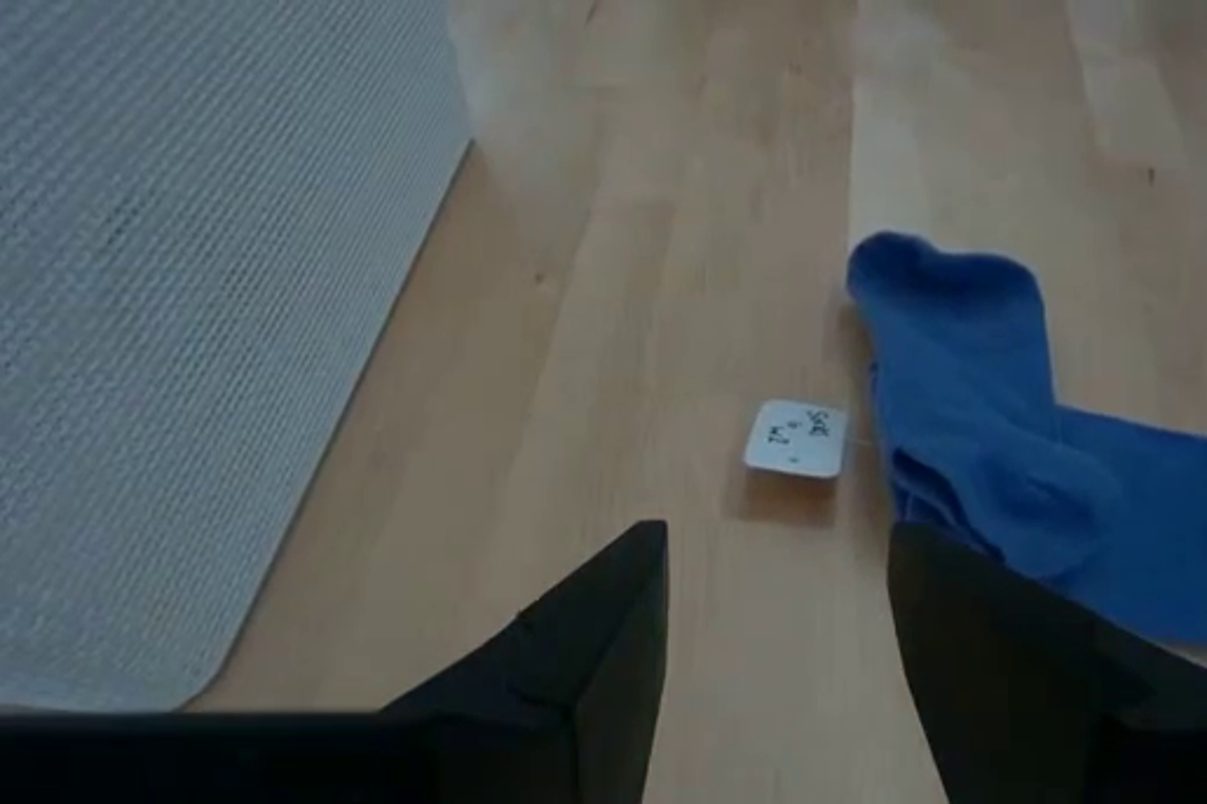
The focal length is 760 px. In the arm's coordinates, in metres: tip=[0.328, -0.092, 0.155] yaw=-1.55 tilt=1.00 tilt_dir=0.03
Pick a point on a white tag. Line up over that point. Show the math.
White tag: at (793, 446)
Spot straight below the gripper: (752, 794)
Offset right in the picture ≈ 0.018 m
Offset up in the picture ≈ 0.120 m
Picture right, in the arm's axes = (cos(yaw), sin(yaw)) = (cos(-1.55), sin(-1.55)) = (0.021, -1.000)
Picture up, in the arm's axes = (-sin(yaw), cos(yaw)) = (1.000, 0.021)
Move = offset right × picture right + offset up × picture up = 0.018 × (0.021, -1.000) + 0.120 × (1.000, 0.021) = (0.120, -0.015) m
Goal = tip + move = (0.328, -0.092) + (0.120, -0.015) = (0.448, -0.107) m
Length of the move = √(0.120² + (-0.015)²) = 0.121 m
Lined up before moving (within 0.02 m)? 0.121 ≥ 0.02, so no
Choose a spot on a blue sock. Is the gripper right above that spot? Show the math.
Blue sock: at (1168, 523)
Spot straight below the gripper: (752, 794)
Offset right in the picture ≈ 0.149 m
Offset up in the picture ≈ 0.084 m
Picture right, in the arm's axes = (cos(yaw), sin(yaw)) = (cos(-1.55), sin(-1.55)) = (0.021, -1.000)
Picture up, in the arm's axes = (-sin(yaw), cos(yaw)) = (1.000, 0.021)
Move = offset right × picture right + offset up × picture up = 0.149 × (0.021, -1.000) + 0.084 × (1.000, 0.021) = (0.087, -0.147) m
Goal = tip + move = (0.328, -0.092) + (0.087, -0.147) = (0.415, -0.239) m
Length of the move = √(0.087² + (-0.147)²) = 0.171 m
Lined up (within 0.02 m)? 0.171 ≥ 0.02, so no
